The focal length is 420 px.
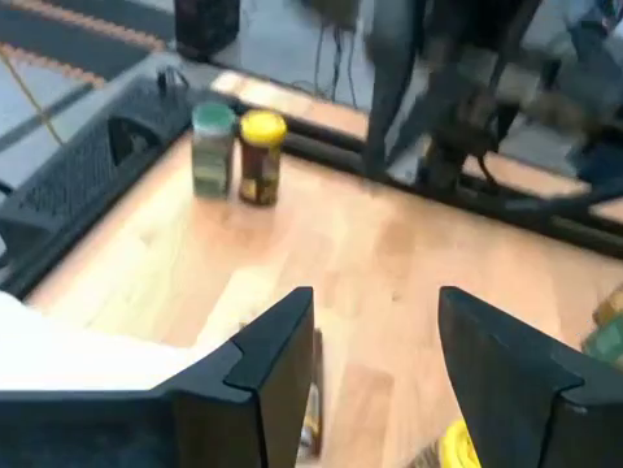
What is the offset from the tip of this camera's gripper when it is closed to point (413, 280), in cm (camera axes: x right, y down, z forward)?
(10.4, 3.4, 38.1)

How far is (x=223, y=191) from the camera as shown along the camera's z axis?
0.520 metres

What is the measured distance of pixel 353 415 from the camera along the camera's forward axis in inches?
14.52

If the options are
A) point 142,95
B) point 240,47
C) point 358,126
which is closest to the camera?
point 358,126

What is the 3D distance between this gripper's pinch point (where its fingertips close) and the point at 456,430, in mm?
204

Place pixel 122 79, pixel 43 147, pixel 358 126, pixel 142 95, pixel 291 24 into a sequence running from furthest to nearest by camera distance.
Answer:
pixel 291 24
pixel 122 79
pixel 43 147
pixel 142 95
pixel 358 126

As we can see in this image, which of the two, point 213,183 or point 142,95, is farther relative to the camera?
point 142,95

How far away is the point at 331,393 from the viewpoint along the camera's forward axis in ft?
1.248

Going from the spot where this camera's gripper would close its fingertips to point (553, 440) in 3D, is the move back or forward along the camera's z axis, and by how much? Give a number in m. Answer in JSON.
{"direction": "back", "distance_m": 0.051}

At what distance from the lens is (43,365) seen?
1.086 feet

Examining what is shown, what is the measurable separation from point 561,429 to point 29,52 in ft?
9.258

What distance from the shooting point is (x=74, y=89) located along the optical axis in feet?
6.887

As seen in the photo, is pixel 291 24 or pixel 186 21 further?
pixel 291 24

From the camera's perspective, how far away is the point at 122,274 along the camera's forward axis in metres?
0.431

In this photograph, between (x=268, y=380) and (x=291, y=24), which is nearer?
(x=268, y=380)

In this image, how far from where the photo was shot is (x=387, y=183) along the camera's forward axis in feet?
1.980

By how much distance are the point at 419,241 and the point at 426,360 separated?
6.69 inches

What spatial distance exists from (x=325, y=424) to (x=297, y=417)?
11.96 inches

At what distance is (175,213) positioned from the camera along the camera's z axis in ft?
1.642

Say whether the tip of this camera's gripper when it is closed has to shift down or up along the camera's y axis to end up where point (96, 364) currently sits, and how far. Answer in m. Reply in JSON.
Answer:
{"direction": "down", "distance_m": 0.078}

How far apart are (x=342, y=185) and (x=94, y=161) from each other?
24.48 inches

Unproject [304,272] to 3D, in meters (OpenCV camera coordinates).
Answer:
(-0.007, 0.043, 0.472)

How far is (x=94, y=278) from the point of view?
0.422 metres

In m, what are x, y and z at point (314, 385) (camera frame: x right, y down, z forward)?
(0.003, 0.138, 0.381)

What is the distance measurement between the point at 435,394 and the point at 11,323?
360 mm

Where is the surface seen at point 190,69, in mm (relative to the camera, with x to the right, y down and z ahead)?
(-670, -911, 2374)

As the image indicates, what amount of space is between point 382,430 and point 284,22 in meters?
3.151
